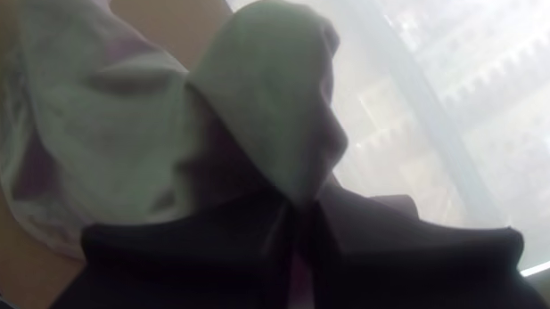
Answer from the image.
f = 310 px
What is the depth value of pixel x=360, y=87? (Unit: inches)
30.3 inches

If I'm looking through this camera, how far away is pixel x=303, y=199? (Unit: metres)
0.087 metres

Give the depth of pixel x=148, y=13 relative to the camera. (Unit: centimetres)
50.3 centimetres

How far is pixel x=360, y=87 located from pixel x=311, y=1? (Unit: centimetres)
28.0 centimetres

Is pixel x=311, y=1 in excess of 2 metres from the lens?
No

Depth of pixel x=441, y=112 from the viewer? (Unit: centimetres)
65.5 centimetres

